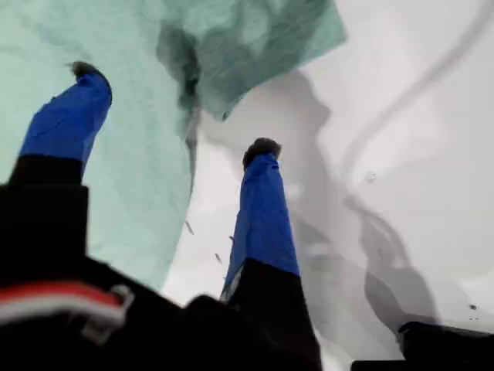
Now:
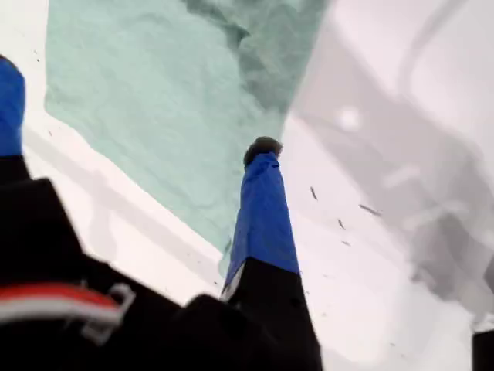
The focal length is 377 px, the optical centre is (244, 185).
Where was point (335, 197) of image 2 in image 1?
[214, 242]
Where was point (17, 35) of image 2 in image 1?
out of view
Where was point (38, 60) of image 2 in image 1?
out of view
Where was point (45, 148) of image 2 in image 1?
out of view
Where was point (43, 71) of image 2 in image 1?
out of view
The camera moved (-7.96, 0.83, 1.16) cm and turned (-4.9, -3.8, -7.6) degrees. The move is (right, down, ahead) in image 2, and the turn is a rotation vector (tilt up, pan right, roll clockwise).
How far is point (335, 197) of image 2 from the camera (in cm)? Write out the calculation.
Same point in image 1: (214, 242)
Lens distortion: small
Corrected for the turn = (214, 242) rotated by (4.9, 3.8, 7.6) degrees = (234, 207)
Parallax in x = 234 - 335 = -101 px
Pixels from centre = 234 - 244 = -10 px
Depth = (focal length * move right - pixels from centre * move ahead) / parallax = (377 * (-7.96) - (-10) * 1.16) / (-101) = (-3000.92 - (-11.6)) / (-101) = -2989.32 / (-101) = 29.6 cm
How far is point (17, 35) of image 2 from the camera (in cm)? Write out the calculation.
Same point in image 1: out of view, so can't triangulate
Estimated depth: about 40.9 cm
